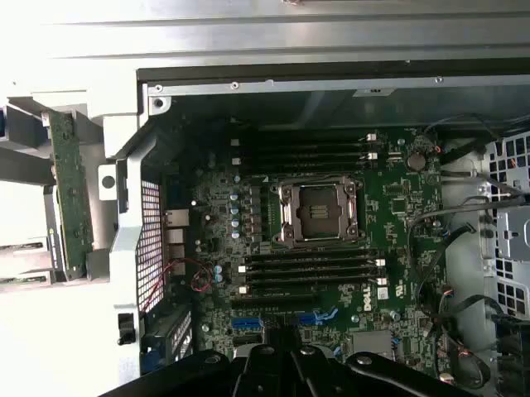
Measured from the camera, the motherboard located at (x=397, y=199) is 14.6 inches away.
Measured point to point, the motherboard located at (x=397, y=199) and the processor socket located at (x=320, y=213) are 3.6 inches apart.
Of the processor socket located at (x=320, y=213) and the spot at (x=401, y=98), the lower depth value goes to the spot at (x=401, y=98).
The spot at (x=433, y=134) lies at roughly 14.6 inches from the camera.
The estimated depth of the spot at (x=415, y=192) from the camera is 14.6 inches.
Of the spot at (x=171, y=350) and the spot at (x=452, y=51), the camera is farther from the spot at (x=452, y=51).
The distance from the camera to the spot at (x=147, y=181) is 11.4 inches.
